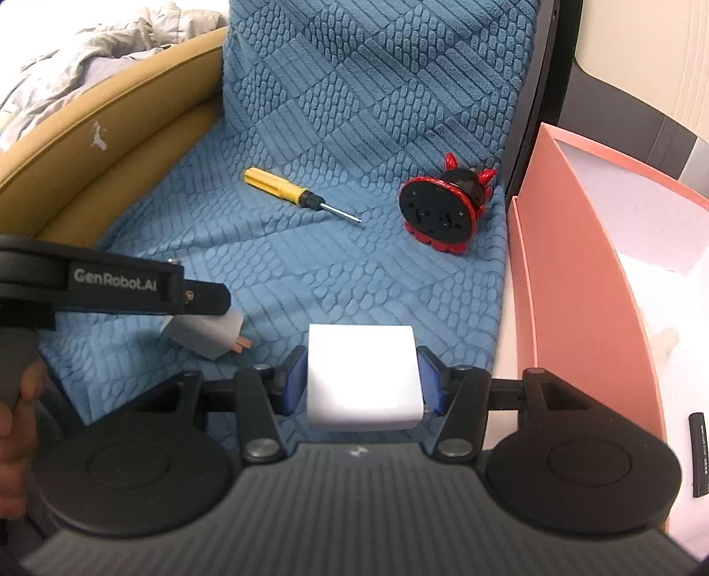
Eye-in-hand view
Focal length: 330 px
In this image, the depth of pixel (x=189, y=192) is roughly thirty-four centimetres.
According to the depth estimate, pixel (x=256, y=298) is twenty-six centimetres from the camera.
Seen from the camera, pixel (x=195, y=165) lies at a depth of thirty-four centimetres.
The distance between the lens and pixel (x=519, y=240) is twenty-eight centimetres.
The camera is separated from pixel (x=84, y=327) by twenty-two centimetres.
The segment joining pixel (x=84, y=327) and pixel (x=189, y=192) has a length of twenty centimetres.
